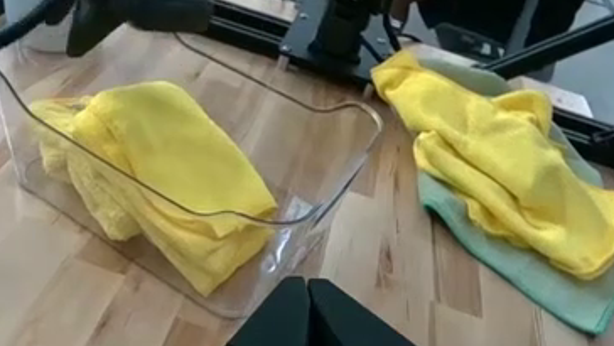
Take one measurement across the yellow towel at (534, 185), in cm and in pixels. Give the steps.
Real size ≈ 28.4 cm
Opposite edges: (405, 52), (610, 263)
Apparent size = sqrt((610 - 405)^2 + (263 - 52)^2) = 294 px
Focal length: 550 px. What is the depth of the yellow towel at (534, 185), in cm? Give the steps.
Distance = focal length * real size / apparent size = 550 * 28.4 / 294 = 53.1 cm
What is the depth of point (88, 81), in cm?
53.8
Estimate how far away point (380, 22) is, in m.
0.70
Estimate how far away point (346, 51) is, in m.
0.64
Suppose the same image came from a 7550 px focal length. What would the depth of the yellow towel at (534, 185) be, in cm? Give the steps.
Distance = focal length * real size / apparent size = 7550 * 28.4 / 294 = 729.3 cm
